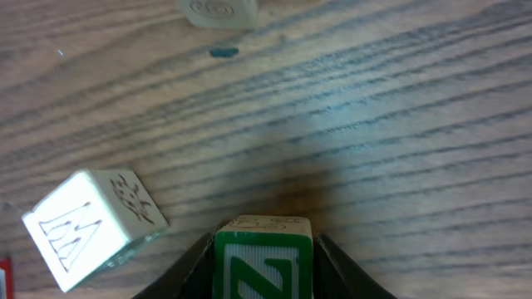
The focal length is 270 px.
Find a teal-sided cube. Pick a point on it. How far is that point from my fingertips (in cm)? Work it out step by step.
Where the fingertips would meet: pixel (263, 247), depth ≈ 9.5 cm
Teal-sided cube: pixel (263, 243), depth ≈ 8.0 cm
Ahead = object depth - fingertip depth = 8.0 - 9.5 = -1.5 cm
Right of the fingertips ≈ 0.0 cm
Down from the fingertips ≈ -0.6 cm
Distance = √(ahead² + right² + down²) = √((-1.5)² + 0.0² + (-0.6)²) = 1.6 cm
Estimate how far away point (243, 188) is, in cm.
11.4
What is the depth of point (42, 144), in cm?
12.9
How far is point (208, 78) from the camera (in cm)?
12.1
